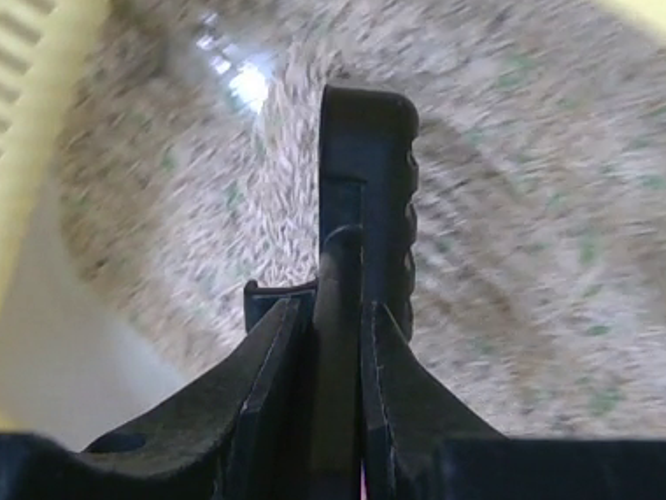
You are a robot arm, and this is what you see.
- sensor-to-surface at [370, 167] distance: 0.186 metres
- the surface at [575, 78] distance to camera: 0.248 metres
- the surface at [63, 260] vs the surface at [298, 464] farther: the surface at [63, 260]
- spatial distance the surface at [463, 150] to the surface at [370, 167]: 0.097 metres
- camera depth of the surface at [353, 376]: 0.119 metres
